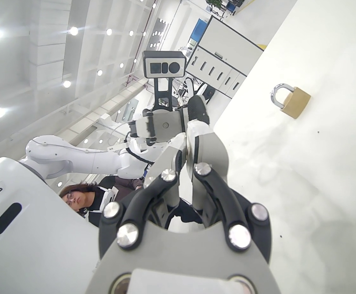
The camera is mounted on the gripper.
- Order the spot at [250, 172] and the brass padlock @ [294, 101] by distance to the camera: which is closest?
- The brass padlock @ [294, 101]
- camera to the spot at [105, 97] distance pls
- 537.7 centimeters
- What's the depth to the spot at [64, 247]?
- 36.8 centimeters
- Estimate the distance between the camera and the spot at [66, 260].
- 36.0 centimeters
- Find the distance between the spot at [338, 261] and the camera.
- 13.2 centimeters
